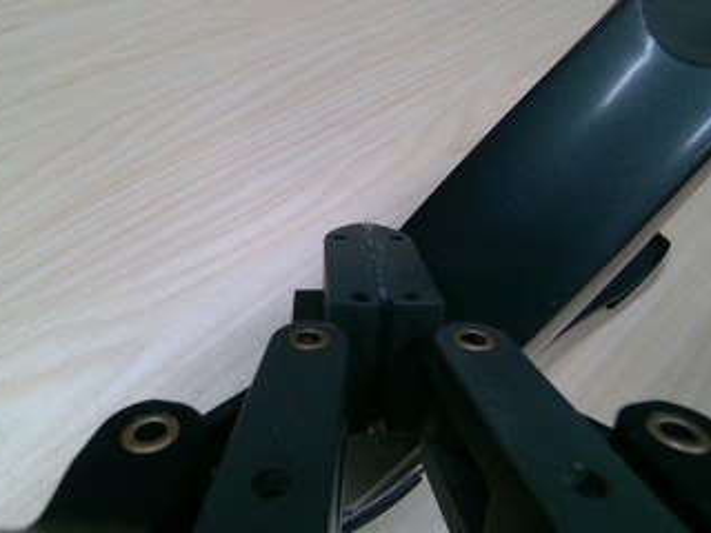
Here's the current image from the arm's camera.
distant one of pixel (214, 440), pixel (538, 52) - pixel (538, 52)
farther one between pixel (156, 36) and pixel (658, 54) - pixel (156, 36)
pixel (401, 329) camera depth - 8.3 centimeters
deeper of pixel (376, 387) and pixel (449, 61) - pixel (449, 61)
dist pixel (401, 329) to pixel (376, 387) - 1.3 centimeters
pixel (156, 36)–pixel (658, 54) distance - 31.0 centimeters
